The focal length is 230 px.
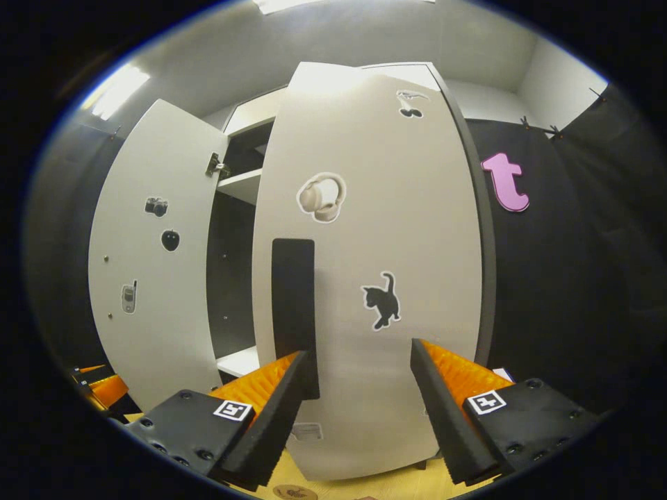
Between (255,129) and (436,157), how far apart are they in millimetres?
440

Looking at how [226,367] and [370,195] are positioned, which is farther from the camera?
[226,367]

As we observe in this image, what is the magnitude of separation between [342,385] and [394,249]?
0.593 feet

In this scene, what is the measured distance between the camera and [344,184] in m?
0.235

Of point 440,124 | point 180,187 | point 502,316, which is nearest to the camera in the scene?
point 440,124

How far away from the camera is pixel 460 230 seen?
0.658 feet

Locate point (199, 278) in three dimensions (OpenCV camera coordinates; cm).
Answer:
(-28.4, 6.6, 40.3)

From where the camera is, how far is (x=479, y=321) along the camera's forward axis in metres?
0.181

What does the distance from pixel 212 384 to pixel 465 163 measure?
670 mm

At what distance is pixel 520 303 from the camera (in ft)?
1.746

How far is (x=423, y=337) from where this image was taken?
0.632ft

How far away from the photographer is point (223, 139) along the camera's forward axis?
431mm

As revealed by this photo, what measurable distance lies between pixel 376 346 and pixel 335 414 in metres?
0.125

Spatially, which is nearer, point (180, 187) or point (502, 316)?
point (180, 187)

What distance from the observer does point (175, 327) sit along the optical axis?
324mm

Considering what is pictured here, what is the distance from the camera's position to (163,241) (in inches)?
12.45

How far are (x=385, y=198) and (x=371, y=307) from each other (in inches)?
5.09

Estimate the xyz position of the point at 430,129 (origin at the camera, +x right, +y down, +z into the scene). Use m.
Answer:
(0.119, -0.177, 0.225)

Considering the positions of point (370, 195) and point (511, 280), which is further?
point (511, 280)

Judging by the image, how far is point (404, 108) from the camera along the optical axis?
23.7 cm

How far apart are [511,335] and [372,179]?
30.19 inches

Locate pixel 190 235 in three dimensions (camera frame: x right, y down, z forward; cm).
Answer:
(-29.1, -3.6, 38.0)

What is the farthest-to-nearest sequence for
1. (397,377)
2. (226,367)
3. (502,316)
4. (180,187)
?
(502,316) > (226,367) > (180,187) > (397,377)
